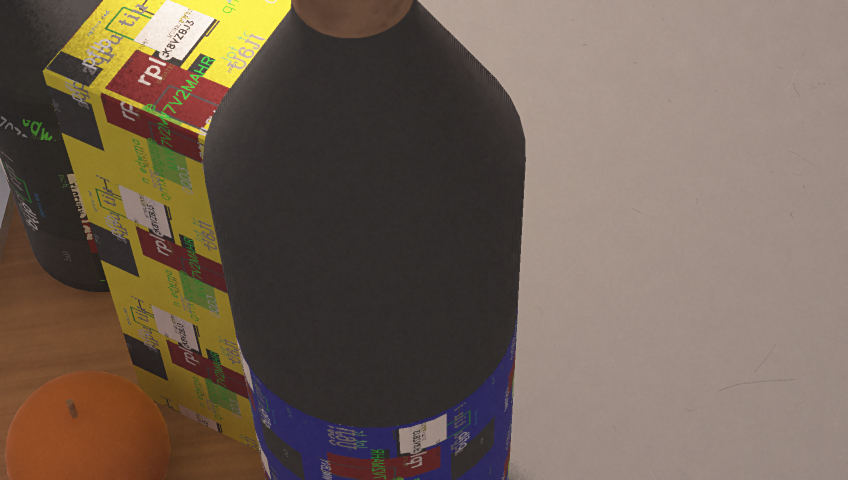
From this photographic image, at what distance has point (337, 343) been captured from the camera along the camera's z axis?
46.7cm

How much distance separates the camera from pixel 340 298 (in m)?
0.45

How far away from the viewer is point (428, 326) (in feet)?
1.53

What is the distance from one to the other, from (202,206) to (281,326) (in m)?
0.08

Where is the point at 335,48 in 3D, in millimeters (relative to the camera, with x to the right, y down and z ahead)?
(-21, -46, 410)

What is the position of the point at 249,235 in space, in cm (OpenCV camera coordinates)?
(-4.6, -0.1, 44.7)

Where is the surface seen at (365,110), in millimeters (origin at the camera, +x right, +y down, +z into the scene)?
(-14, -32, 419)

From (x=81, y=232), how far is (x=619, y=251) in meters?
0.22

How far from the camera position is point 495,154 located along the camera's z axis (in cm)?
44.9

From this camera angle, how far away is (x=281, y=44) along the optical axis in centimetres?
42.6

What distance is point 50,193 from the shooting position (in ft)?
2.15

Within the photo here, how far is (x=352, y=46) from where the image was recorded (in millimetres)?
408

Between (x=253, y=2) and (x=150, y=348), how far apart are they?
16.8 cm

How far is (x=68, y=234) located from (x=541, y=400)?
199 mm

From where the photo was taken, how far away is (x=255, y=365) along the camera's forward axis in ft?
1.67

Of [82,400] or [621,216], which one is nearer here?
[82,400]

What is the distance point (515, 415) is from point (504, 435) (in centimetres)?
11.6

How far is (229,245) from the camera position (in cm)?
46.0

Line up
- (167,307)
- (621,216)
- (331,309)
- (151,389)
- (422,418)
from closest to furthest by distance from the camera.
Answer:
(331,309), (422,418), (167,307), (151,389), (621,216)

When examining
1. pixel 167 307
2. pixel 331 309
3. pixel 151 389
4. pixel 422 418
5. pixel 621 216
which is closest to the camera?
pixel 331 309

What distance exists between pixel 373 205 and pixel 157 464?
238 millimetres

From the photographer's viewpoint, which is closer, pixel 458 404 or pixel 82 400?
pixel 458 404

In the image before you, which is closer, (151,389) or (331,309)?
(331,309)
